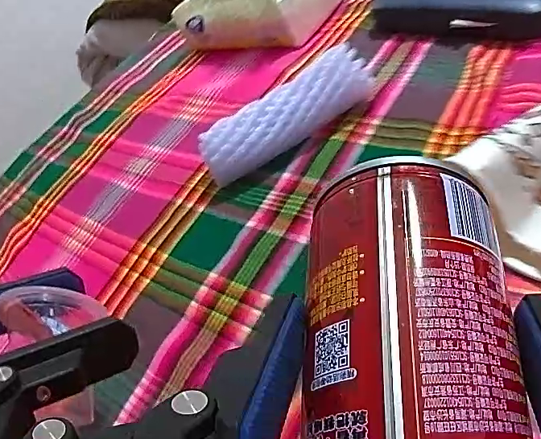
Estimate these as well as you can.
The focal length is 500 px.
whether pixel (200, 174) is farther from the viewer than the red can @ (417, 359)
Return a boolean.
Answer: true
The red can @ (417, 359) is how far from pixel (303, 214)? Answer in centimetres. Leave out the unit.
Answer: 17.2
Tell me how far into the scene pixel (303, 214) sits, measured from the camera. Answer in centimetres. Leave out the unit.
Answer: 25.7
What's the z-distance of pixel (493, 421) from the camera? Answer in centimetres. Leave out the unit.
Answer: 8.2
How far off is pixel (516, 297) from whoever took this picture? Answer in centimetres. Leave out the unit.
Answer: 17.6
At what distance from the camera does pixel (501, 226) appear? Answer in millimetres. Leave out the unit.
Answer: 186
